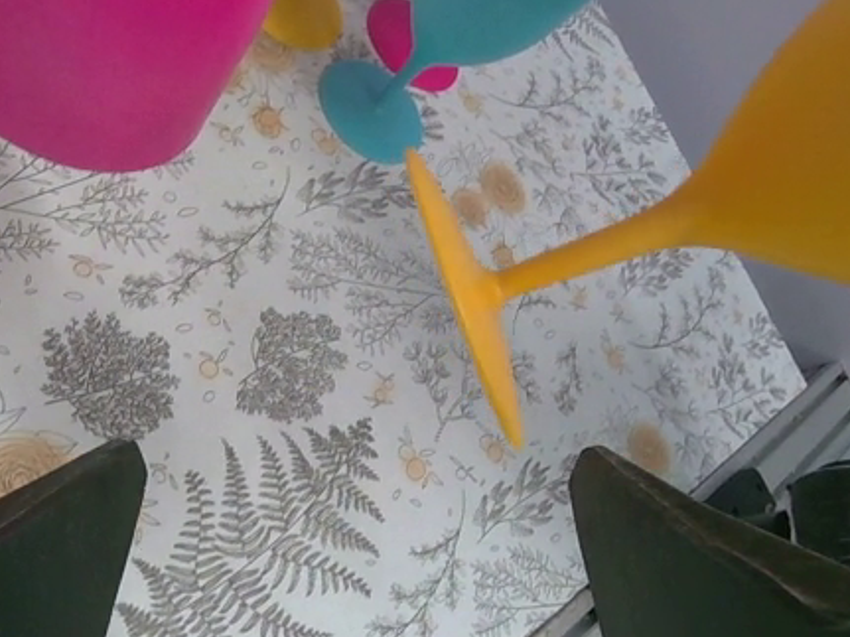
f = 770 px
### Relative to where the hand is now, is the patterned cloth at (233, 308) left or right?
Hmm, left.

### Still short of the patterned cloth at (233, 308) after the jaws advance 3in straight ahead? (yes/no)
yes

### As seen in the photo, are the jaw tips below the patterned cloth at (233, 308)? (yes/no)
Yes.

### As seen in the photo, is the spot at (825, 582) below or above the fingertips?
In the photo, the spot at (825, 582) is below the fingertips.

